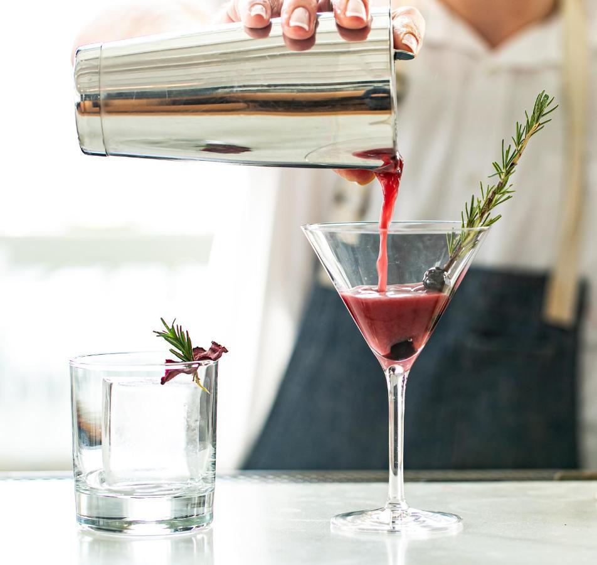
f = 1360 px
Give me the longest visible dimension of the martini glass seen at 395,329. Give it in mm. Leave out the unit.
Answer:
173
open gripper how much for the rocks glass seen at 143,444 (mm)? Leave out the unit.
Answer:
74
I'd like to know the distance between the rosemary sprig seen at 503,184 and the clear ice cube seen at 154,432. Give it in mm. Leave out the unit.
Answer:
236
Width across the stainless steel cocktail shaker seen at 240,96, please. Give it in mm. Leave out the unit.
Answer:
76
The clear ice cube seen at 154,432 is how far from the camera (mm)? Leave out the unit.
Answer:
697
